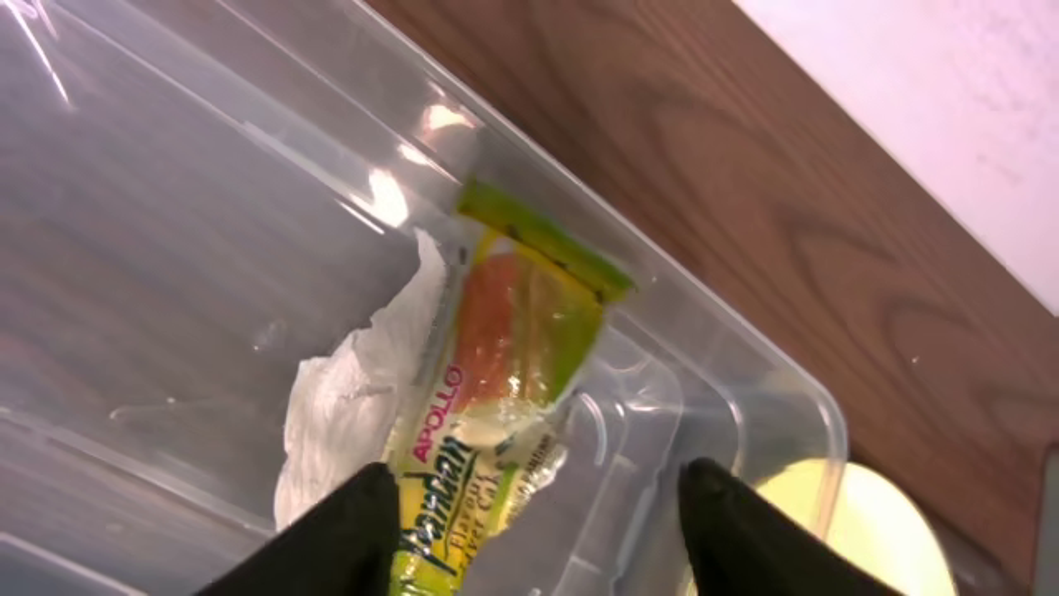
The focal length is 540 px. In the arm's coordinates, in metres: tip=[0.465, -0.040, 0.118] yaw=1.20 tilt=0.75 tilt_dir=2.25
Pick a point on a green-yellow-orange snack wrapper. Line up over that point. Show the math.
Green-yellow-orange snack wrapper: pixel (475, 457)
Spot straight below the gripper: (423, 448)
Offset right in the picture: about 0.015 m
Offset up in the picture: about -0.003 m
Picture right, in the arm's axes = (cos(yaw), sin(yaw)) = (cos(1.20), sin(1.20)) = (0.362, 0.932)
Picture up, in the arm's axes = (-sin(yaw), cos(yaw)) = (-0.932, 0.362)
Move = offset right * picture right + offset up * picture up = 0.015 * (0.362, 0.932) + (-0.003) * (-0.932, 0.362) = (0.008, 0.013) m
New position = tip + move = (0.465, -0.040) + (0.008, 0.013) = (0.473, -0.027) m
Distance to move = sqrt(0.008^2 + 0.013^2) = 0.015 m
Lined up before the move (within 0.02 m)? 0.015 < 0.02, so yes
